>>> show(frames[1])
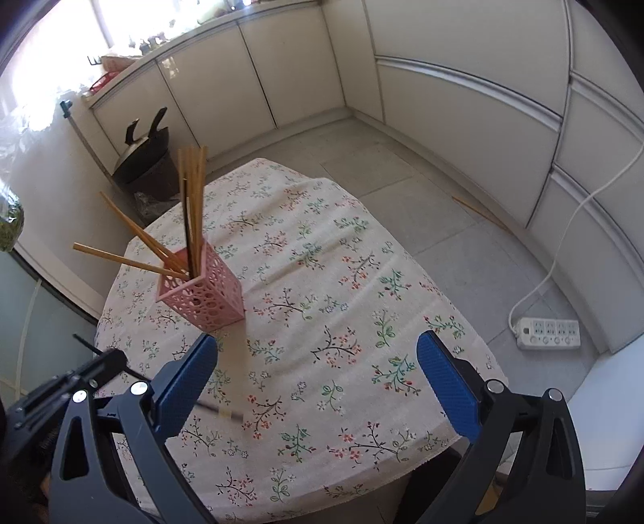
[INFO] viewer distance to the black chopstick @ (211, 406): 10.0 in.
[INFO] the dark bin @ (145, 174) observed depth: 31.1 in.
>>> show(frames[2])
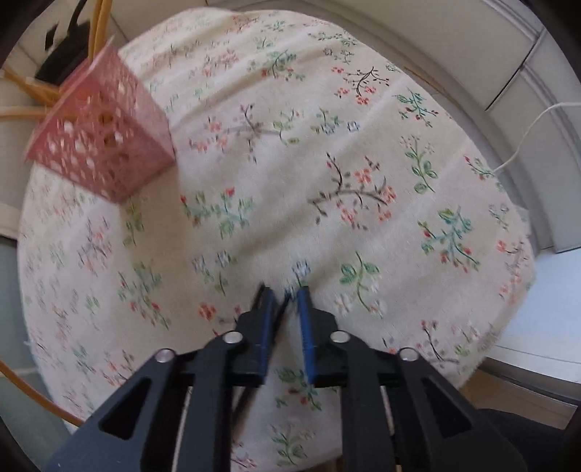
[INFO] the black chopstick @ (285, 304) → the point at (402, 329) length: 2.8 in.
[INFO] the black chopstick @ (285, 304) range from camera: 4.7 in.
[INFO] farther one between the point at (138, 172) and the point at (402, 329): The point at (138, 172).
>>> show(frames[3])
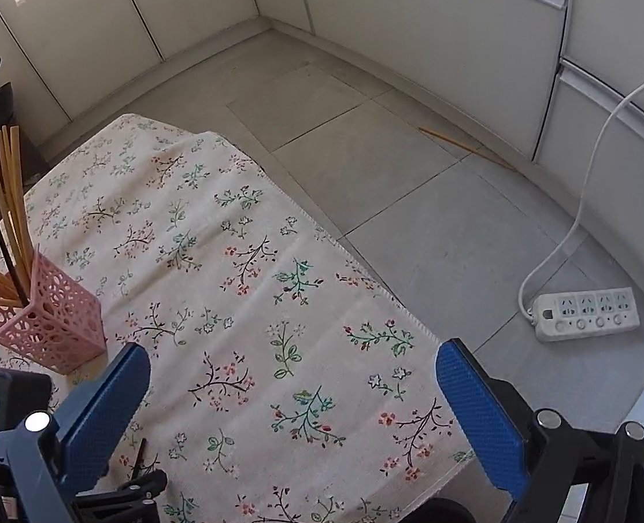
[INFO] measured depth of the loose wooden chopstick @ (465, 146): 27.1 in.
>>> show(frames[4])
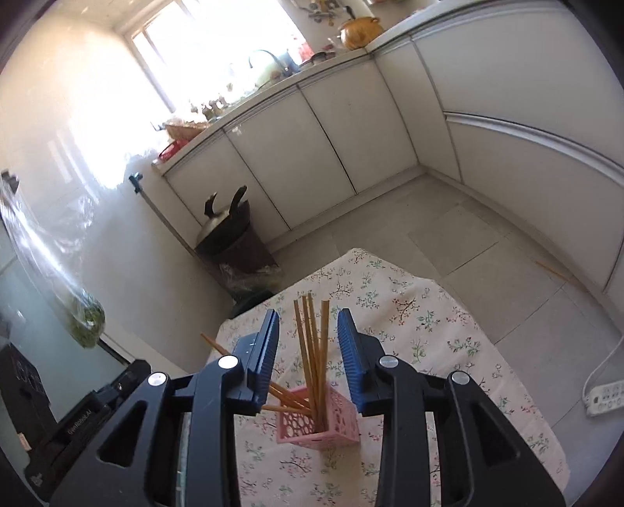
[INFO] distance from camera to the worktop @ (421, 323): 14.1 in.
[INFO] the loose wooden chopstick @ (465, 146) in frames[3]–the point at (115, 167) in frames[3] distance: 26.1 in.
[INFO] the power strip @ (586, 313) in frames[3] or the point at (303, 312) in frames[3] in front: The point at (303, 312) in frames[3].
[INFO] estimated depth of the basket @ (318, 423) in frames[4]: 10.3 in.
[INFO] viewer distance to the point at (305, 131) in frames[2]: 5.5 in.
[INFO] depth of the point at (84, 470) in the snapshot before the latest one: 2.4 in.
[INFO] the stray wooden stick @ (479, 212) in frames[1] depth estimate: 25.4 in.
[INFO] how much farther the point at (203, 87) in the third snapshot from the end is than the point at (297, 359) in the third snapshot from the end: 1.8 in.
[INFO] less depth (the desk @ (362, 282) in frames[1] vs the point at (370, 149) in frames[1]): The desk @ (362, 282) in frames[1].
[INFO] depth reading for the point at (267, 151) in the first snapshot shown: 46.4 in.
